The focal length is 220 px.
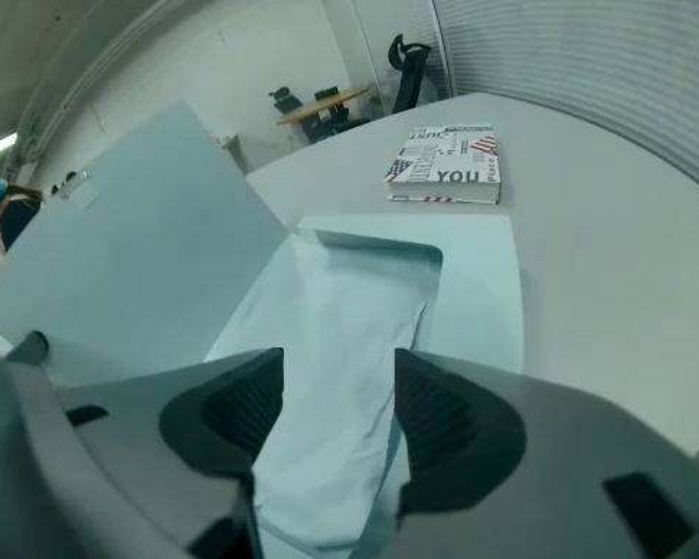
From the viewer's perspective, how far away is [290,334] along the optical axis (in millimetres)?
230

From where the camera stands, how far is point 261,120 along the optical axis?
2378 mm

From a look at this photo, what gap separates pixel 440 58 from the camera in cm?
66.1

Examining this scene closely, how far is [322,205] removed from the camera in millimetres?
396

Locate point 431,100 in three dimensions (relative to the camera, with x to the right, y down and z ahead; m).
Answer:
(0.480, -0.981, 0.938)

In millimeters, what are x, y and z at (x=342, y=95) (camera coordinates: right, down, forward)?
(-47, -1662, 1569)

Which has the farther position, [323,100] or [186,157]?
[323,100]

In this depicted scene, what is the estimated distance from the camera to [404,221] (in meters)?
0.210

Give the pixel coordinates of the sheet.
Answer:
(353,355)

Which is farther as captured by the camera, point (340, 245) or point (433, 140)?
point (433, 140)

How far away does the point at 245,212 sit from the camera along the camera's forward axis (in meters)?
0.284

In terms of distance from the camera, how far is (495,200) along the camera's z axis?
0.841 ft

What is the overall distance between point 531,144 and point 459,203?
257 millimetres

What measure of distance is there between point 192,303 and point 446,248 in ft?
0.938

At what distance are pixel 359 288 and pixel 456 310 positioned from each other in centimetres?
11.0

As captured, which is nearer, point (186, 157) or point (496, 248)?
point (496, 248)

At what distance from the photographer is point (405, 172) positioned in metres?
0.313

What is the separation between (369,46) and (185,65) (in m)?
2.490
